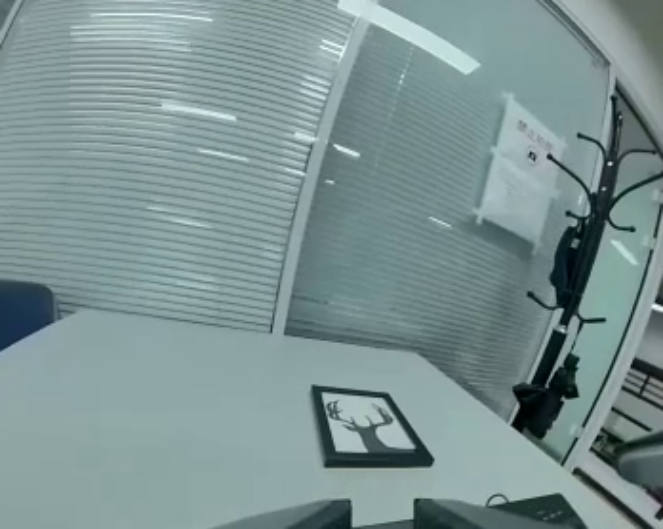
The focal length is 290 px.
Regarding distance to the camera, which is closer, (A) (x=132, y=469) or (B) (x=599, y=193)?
(A) (x=132, y=469)

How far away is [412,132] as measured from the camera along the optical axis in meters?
0.851

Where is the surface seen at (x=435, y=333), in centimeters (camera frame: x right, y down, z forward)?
(35.4, 22.7, 91.5)

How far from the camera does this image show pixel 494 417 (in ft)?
1.570

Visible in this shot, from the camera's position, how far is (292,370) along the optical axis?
0.560m

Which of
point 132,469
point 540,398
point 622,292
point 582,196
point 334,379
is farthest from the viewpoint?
point 622,292

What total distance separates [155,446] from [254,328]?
533 mm

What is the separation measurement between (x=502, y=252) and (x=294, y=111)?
798 millimetres

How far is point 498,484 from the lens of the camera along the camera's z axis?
0.271 metres

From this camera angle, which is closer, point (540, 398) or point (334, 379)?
point (334, 379)

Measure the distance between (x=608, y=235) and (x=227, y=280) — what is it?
1.734 meters

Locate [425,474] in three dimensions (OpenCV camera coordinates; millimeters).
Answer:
(117, 266, 285)

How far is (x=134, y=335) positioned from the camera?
575 millimetres

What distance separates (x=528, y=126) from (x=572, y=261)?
0.530 metres

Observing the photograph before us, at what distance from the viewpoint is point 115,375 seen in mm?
395

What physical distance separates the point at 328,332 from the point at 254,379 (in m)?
0.388

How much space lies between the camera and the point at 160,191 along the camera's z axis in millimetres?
730

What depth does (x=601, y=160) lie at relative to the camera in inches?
38.30

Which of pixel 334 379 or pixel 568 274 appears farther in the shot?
pixel 568 274

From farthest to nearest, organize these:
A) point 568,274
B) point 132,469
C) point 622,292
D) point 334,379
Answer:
point 622,292
point 568,274
point 334,379
point 132,469

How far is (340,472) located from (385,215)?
715mm

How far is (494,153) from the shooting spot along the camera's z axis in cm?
89.0

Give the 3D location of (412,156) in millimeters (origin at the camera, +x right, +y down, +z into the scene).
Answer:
(231, -331, 857)
